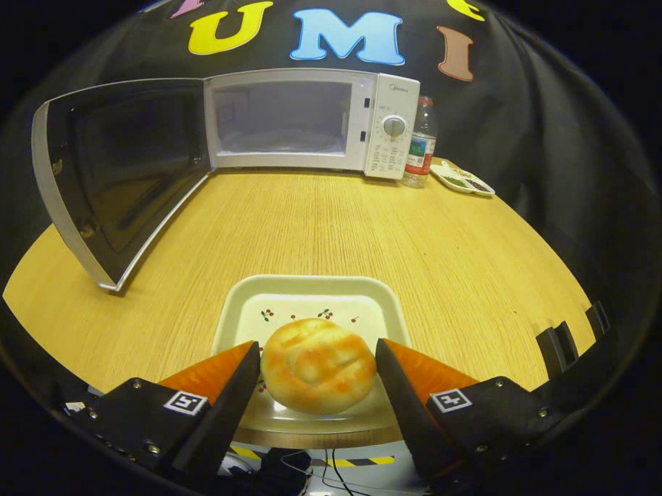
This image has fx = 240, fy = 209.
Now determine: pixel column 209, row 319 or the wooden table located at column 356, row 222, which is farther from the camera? the wooden table located at column 356, row 222
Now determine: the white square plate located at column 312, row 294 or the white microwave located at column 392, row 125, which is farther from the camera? the white microwave
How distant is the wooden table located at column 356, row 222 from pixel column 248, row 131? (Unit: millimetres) 287 mm
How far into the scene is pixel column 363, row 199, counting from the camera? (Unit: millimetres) 365 mm
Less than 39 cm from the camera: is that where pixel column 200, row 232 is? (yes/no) yes
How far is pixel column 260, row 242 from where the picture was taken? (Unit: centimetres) 26 cm
